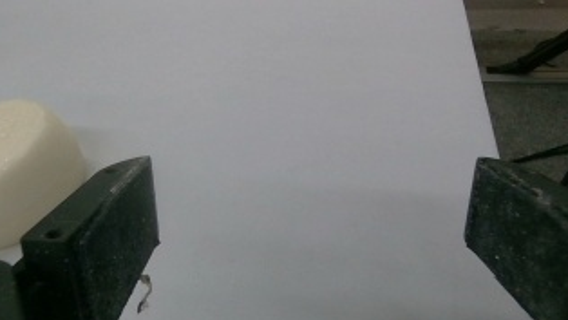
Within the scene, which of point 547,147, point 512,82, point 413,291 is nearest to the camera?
point 413,291

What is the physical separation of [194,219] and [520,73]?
4.055 ft

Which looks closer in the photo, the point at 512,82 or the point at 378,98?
the point at 378,98

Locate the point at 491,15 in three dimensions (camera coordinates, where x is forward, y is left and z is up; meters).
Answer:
(1.366, -0.721, 0.505)

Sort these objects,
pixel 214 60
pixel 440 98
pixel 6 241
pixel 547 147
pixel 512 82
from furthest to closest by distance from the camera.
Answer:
pixel 512 82 → pixel 547 147 → pixel 214 60 → pixel 440 98 → pixel 6 241

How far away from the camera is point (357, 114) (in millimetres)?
187

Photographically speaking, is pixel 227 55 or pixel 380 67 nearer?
pixel 380 67

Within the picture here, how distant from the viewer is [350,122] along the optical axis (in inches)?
7.28

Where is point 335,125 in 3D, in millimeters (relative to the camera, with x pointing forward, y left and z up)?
(184, -24, 16)

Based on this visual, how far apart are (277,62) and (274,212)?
11.2 centimetres

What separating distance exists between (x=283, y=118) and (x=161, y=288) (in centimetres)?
9.6

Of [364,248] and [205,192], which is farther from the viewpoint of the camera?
[205,192]

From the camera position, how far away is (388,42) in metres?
0.230

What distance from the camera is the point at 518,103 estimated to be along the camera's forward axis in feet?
3.434

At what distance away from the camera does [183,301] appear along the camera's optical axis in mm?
132

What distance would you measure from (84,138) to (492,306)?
200 mm

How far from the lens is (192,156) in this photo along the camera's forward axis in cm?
18.5

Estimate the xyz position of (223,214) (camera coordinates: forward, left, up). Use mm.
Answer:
(157, 24, -22)

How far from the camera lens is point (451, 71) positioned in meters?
0.200

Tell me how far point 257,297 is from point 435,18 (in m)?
0.201

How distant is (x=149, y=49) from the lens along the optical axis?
0.273 metres

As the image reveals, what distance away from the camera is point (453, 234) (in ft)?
0.444

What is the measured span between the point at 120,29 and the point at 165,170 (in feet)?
0.602
